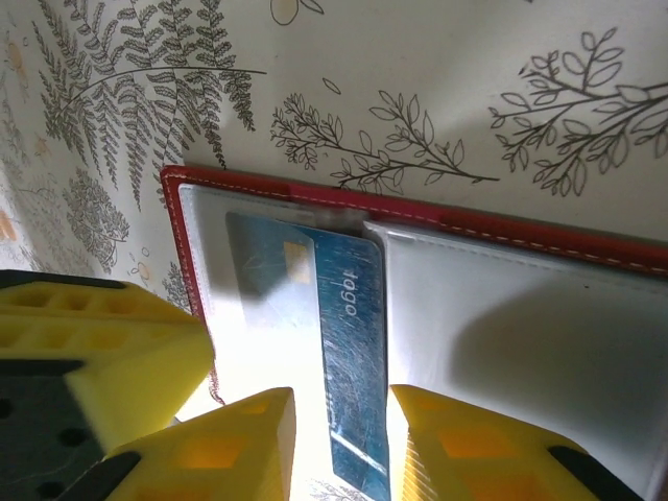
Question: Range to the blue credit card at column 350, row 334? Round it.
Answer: Approximately 0.11 m.

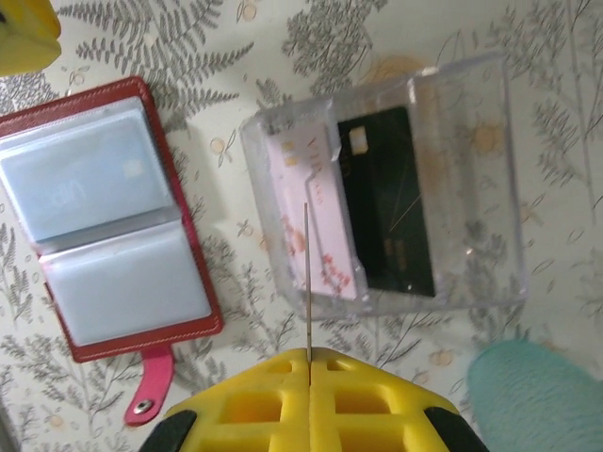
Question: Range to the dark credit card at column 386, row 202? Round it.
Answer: Approximately 0.17 m.

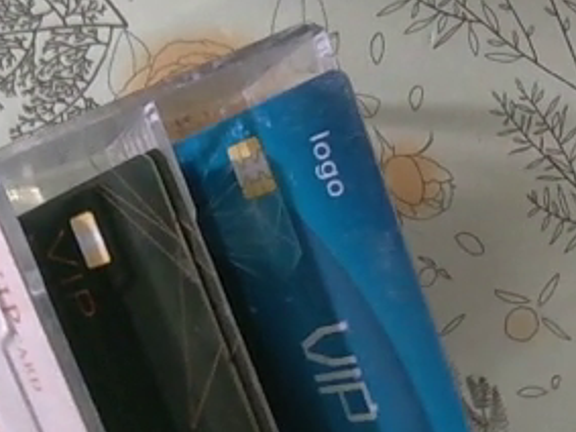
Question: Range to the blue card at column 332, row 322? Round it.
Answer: Approximately 0.15 m.

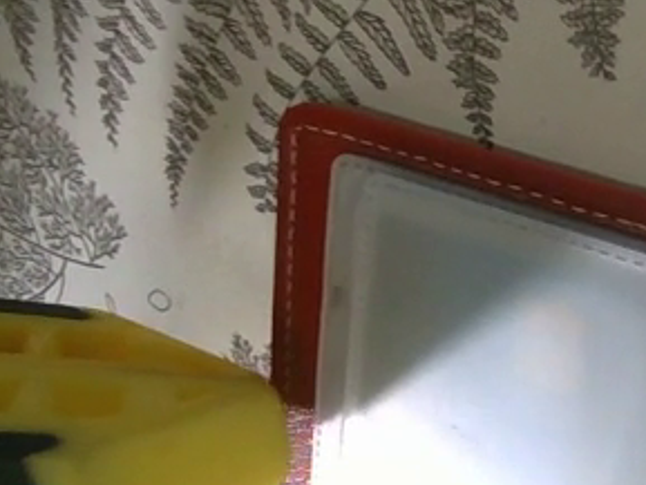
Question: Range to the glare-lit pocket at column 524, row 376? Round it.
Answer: Approximately 0.12 m.

